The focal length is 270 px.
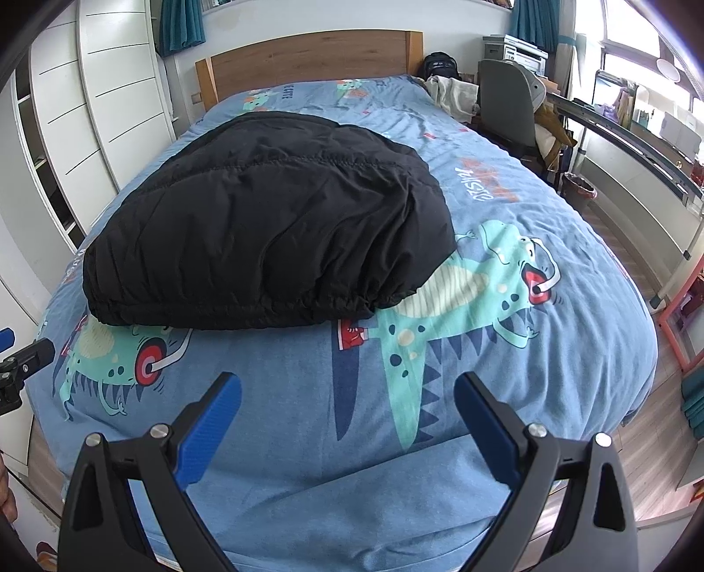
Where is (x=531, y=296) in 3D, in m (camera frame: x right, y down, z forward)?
(0.265, 0.000, 0.327)

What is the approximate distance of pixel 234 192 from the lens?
0.894 ft

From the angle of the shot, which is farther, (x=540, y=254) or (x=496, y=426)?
(x=540, y=254)

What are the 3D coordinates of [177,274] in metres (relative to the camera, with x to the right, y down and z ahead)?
(-0.190, -0.025, 0.260)

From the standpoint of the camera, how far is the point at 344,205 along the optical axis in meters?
0.265

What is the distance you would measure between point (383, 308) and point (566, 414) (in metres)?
0.269

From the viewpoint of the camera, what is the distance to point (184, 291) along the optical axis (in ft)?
0.881

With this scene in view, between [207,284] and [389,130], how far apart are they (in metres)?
0.827

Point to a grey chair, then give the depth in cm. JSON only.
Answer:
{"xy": [506, 101], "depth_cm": 98.1}

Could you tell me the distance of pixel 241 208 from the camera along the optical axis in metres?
0.264

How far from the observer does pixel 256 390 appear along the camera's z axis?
28.3 centimetres

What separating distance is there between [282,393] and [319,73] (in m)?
2.024

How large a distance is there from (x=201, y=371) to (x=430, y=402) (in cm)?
27.3

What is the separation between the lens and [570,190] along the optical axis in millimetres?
1198

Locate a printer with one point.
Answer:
[519, 53]

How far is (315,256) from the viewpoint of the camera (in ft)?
0.854

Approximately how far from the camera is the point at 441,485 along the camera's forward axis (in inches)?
8.28

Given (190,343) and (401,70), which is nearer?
(190,343)

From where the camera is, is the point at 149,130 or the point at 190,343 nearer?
the point at 190,343
